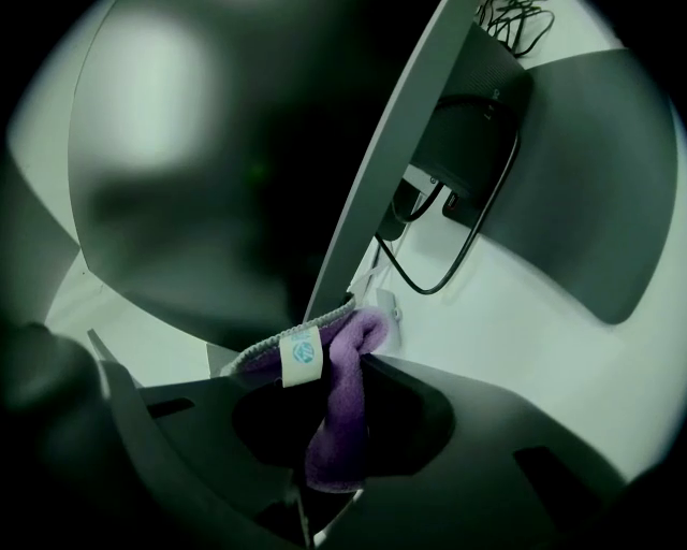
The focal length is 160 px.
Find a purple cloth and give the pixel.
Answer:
(341, 403)

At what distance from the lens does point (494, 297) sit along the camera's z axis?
0.112 m

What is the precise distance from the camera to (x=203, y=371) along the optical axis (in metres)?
1.010

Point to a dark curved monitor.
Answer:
(237, 184)
